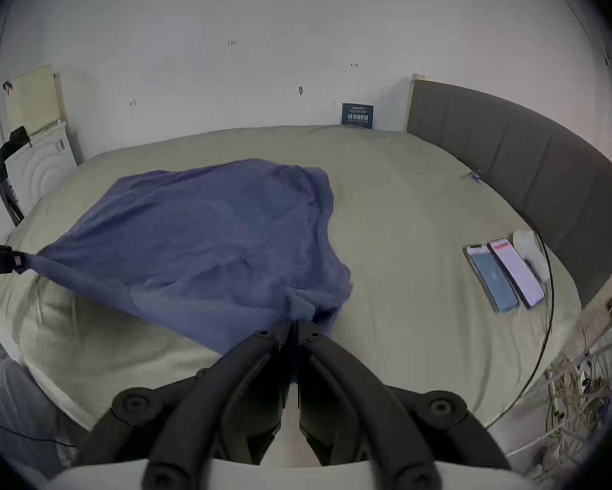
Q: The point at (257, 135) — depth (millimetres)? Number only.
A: 788
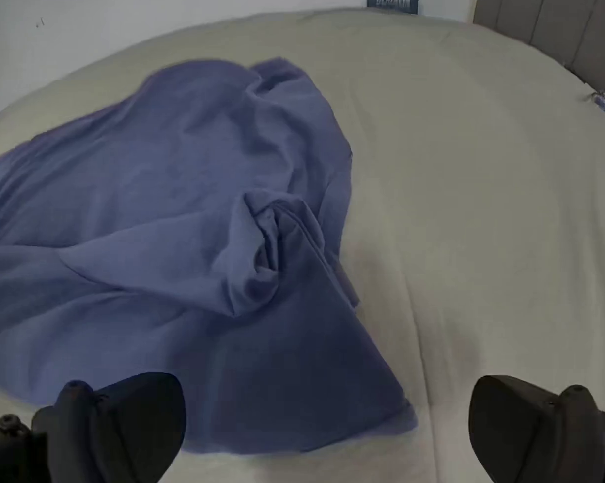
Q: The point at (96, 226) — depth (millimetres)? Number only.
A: 185
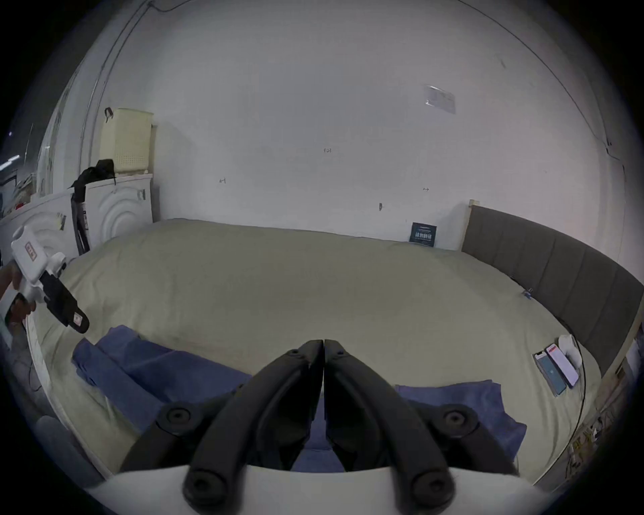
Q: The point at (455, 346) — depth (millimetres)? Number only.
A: 297
